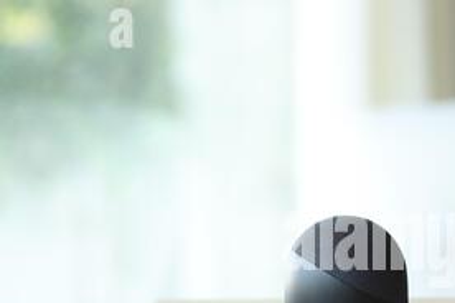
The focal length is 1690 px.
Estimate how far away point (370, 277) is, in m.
1.431
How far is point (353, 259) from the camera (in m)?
1.428
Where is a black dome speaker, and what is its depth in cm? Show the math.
Pixel: (347, 277)
Edges: (289, 280), (406, 275)
Apparent size = √((406 − 289)² + (280 − 275)²) = 117 px
Actual size ≈ 9.9 cm
Distance = focal length × actual size / apparent size = 1690 × 9.9 / 117 = 143.0 cm
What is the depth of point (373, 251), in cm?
144.2
